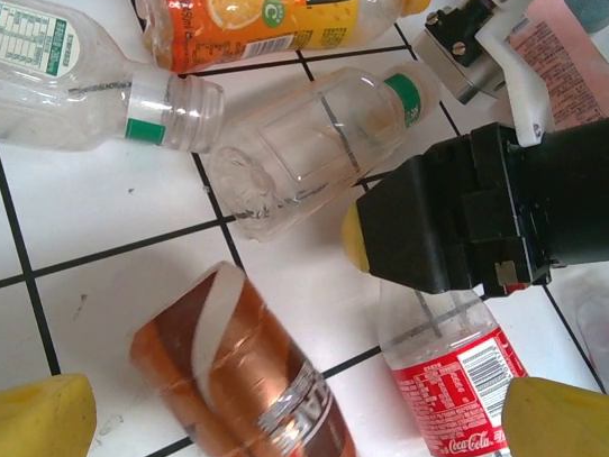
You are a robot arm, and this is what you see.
The brown bottle at [250, 402] is how far from the camera?
1. 15.7 centimeters
2. 8.3 centimeters
1
Is the distance from the camera to pixel [144, 419] greater than the distance to pixel [533, 436]?
1. Yes
2. No
1
Give me the depth of pixel [162, 55].
1. 67.3 centimeters
2. 41.4 centimeters
3. 25.4 centimeters
4. 109.4 centimeters
3
Say the depth of pixel [565, 220].
1. 10.8 centimeters
2. 16.7 centimeters
2
What is the Euclidean distance between pixel [533, 436] and the brown bottle at [250, 402]?
1. 9.9 centimeters
2. 7.0 centimeters
1
How far is pixel [297, 412] located from pixel [565, 220]?
1. 23.0 centimeters
2. 12.3 centimeters
2
